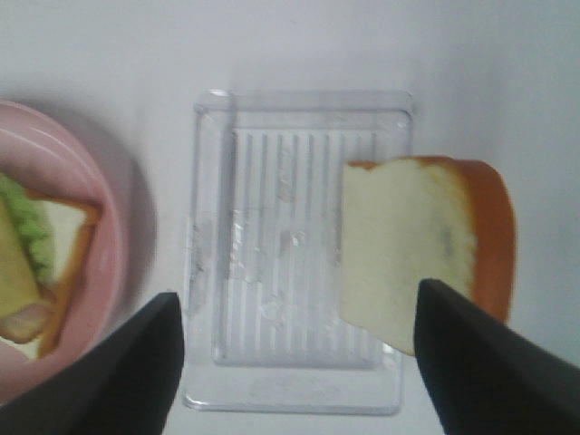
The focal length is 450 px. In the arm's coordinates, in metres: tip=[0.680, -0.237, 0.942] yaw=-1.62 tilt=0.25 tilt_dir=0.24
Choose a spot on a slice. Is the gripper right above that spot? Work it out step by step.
Slice: pixel (423, 217)
Where the gripper would land: (303, 208)
Gap right in the picture ≈ 0.057 m
Gap up in the picture ≈ 0.013 m
Picture right, in the arm's axes = (cos(yaw), sin(yaw)) = (cos(-1.62), sin(-1.62)) = (-0.049, -0.999)
Picture up, in the arm's axes = (-sin(yaw), cos(yaw)) = (0.999, -0.049)
Move = gap right * picture right + gap up * picture up = 0.057 * (-0.049, -0.999) + 0.013 * (0.999, -0.049) = (0.010, -0.058) m
Goal = tip + move = (0.680, -0.237) + (0.010, -0.058) = (0.690, -0.295) m
Length of the move = sqrt(0.010^2 + (-0.058)^2) = 0.059 m
Lined up (within 0.02 m)? 0.059 >= 0.02, so no
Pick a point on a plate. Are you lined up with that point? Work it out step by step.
Plate: pixel (43, 156)
Where the gripper would land: (303, 208)
Gap right in the picture ≈ -0.183 m
Gap up in the picture ≈ 0.034 m
Picture right, in the arm's axes = (cos(yaw), sin(yaw)) = (cos(-1.62), sin(-1.62)) = (-0.049, -0.999)
Picture up, in the arm's axes = (-sin(yaw), cos(yaw)) = (0.999, -0.049)
Move = gap right * picture right + gap up * picture up = -0.183 * (-0.049, -0.999) + 0.034 * (0.999, -0.049) = (0.043, 0.181) m
Goal = tip + move = (0.680, -0.237) + (0.043, 0.181) = (0.723, -0.056) m
Length of the move = sqrt(0.043^2 + 0.181^2) = 0.186 m
Lined up (within 0.02 m)? 0.186 >= 0.02, so no
